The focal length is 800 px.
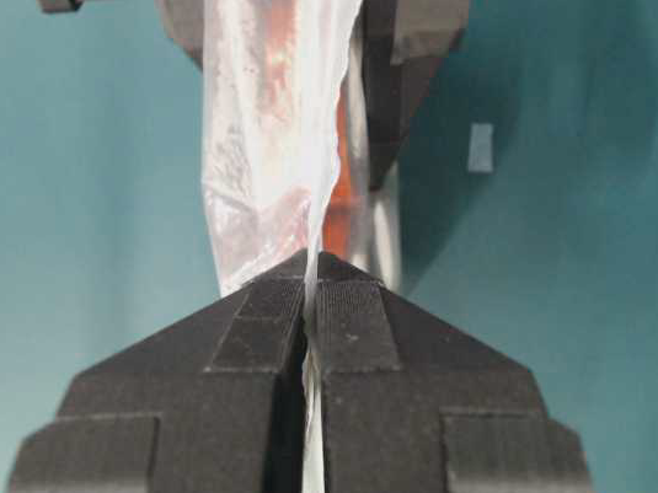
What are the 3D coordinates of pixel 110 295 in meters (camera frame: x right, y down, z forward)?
(-0.089, 0.020, 0.324)

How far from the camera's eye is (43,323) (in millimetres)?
334

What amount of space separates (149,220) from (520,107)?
0.147 m

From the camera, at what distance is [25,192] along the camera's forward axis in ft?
1.051

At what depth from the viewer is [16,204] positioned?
322 mm

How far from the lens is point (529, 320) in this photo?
0.986ft

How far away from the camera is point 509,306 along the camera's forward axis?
30.1 centimetres

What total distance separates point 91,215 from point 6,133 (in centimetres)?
4.7

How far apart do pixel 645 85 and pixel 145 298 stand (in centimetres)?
20.2

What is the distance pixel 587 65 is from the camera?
0.275m

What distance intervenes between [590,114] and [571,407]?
0.365 ft

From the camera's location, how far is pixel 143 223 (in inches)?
12.36

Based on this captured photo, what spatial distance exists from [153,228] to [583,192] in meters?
0.163

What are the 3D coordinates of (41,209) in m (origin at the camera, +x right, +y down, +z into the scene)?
(-0.116, -0.015, 0.321)

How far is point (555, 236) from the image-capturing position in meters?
0.290

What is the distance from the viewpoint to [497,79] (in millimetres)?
281

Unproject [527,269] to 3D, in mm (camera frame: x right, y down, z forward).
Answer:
(73, 9, 295)

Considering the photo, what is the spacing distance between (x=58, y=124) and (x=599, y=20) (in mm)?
203
